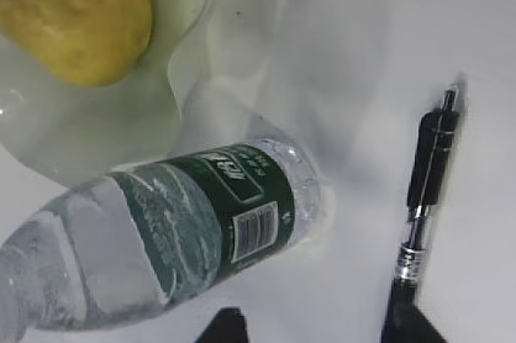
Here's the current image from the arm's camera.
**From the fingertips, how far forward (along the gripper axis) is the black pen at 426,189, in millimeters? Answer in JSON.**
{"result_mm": 148}

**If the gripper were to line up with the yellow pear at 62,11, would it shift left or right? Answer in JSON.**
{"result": "left"}

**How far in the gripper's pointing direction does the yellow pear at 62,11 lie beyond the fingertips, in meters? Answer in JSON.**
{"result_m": 0.218}

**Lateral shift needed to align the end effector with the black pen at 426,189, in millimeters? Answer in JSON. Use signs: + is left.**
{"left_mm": -54}

